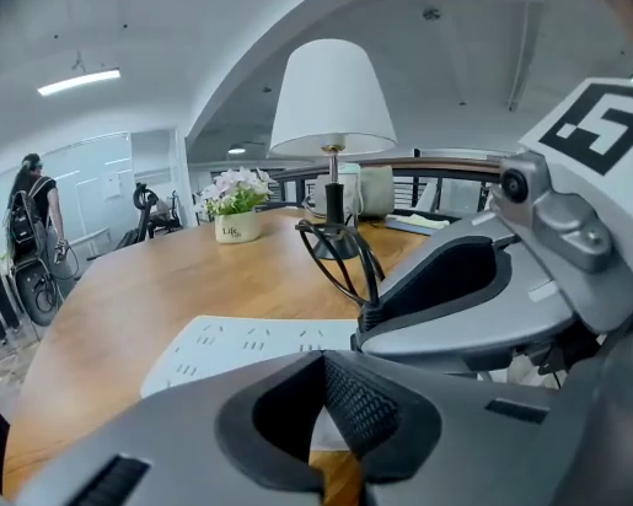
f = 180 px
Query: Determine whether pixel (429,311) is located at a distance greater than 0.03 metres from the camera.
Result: Yes.
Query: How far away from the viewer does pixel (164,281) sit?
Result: 0.289 metres.
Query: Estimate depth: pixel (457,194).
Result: 3.686 metres.
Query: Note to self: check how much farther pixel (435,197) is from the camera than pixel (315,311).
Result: 3.401 metres.
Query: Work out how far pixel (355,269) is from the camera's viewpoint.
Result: 0.301 metres.
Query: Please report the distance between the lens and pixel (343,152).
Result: 0.329 metres.
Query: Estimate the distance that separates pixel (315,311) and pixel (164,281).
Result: 0.294 metres.
